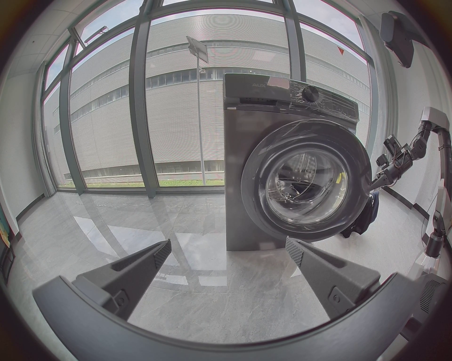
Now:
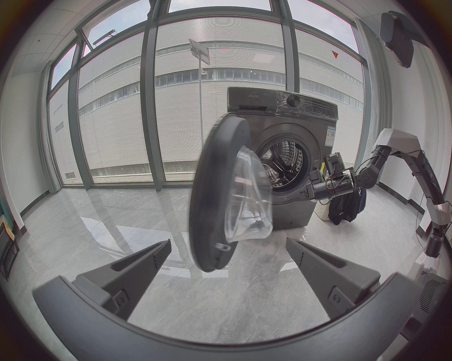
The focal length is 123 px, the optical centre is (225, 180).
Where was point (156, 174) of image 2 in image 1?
[147, 180]
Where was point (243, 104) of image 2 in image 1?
[245, 96]
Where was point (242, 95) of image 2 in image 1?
[244, 84]
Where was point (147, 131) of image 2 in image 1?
[136, 132]
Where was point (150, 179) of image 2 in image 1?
[143, 184]
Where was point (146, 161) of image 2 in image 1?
[138, 165]
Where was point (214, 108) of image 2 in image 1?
[213, 108]
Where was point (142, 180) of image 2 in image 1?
[134, 185]
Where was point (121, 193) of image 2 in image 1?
[113, 199]
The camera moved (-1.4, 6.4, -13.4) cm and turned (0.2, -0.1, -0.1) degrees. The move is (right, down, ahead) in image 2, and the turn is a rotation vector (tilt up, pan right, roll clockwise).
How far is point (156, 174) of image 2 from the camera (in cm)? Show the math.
Same point in image 1: (147, 180)
Lens distortion: too large to triangulate
Depth ≈ 125.7 cm
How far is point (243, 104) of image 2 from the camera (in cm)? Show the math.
Same point in image 1: (245, 96)
Lens distortion: too large to triangulate
Depth ≈ 46.0 cm
